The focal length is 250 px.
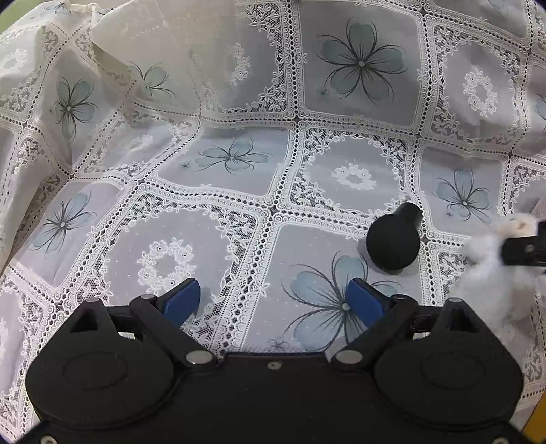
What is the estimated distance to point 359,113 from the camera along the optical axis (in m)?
0.216

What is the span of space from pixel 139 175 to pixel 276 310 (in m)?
0.182

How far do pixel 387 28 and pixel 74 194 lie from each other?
0.329 metres

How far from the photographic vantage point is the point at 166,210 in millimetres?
190

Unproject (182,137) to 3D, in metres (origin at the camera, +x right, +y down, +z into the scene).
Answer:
(-0.109, -0.100, 0.271)

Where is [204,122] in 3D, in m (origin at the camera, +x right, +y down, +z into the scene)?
(-0.083, -0.119, 0.275)

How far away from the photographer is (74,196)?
0.195 meters

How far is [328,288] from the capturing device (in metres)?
0.152

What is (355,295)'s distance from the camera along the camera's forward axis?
4.98 inches

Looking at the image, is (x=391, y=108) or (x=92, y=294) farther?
(x=391, y=108)

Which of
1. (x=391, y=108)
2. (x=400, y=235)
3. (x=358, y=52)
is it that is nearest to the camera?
(x=400, y=235)

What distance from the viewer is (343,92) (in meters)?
0.204

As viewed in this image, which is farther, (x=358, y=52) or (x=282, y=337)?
(x=358, y=52)

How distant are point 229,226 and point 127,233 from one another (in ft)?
0.267

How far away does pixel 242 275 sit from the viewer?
155 mm

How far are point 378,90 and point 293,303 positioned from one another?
189 millimetres

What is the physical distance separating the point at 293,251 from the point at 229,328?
6.7cm

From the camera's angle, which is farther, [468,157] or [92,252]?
[468,157]

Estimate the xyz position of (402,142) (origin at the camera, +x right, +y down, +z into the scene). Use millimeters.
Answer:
(127, -81, 223)

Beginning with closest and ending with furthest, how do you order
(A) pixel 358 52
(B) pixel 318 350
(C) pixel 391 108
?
(B) pixel 318 350, (A) pixel 358 52, (C) pixel 391 108

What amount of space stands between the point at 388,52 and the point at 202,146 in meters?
0.206

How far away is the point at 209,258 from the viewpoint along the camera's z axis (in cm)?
16.4

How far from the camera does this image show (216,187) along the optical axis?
21.0 cm
